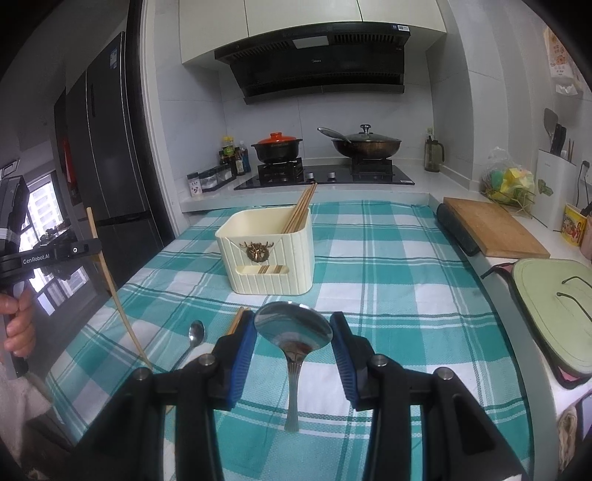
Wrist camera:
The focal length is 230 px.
* **the cream utensil holder @ (249, 239) width, estimated:** 16 centimeters
* **distance camera to the fridge:** 89 centimeters
* **the cream utensil holder @ (249, 239) camera distance:** 36 centimeters
